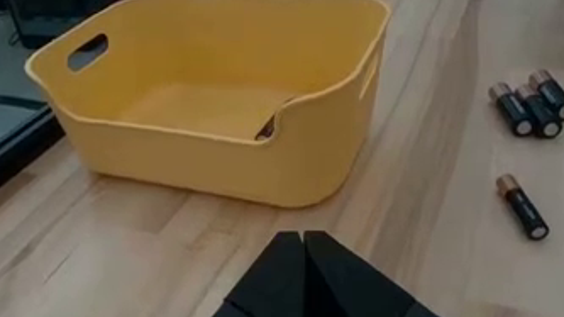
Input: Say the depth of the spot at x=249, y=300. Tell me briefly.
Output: The camera sees the spot at x=249, y=300 at a depth of 0.073 meters.
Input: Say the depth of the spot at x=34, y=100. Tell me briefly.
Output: The camera sees the spot at x=34, y=100 at a depth of 2.133 meters.
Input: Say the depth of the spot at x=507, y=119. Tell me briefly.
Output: The camera sees the spot at x=507, y=119 at a depth of 0.354 meters.
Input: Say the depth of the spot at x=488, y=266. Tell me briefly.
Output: The camera sees the spot at x=488, y=266 at a depth of 0.263 meters.
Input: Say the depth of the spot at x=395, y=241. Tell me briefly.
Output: The camera sees the spot at x=395, y=241 at a depth of 0.282 meters.
